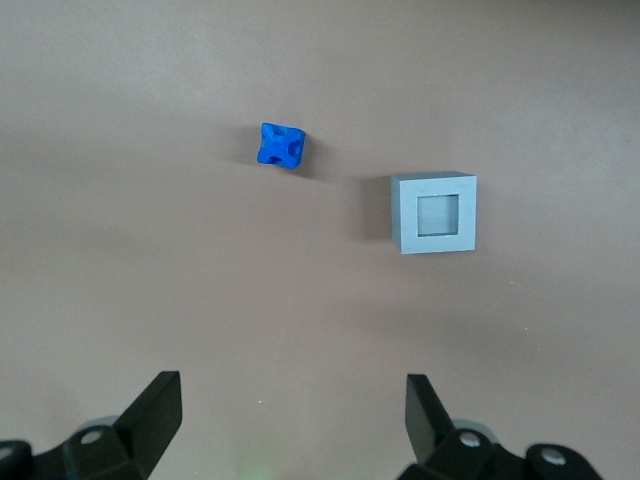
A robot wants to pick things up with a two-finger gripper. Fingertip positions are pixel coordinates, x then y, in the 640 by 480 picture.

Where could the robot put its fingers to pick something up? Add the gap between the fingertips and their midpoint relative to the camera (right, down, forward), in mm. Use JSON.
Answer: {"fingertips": [[254, 140], [309, 151]], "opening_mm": 66, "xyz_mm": [-50, -113, 459]}

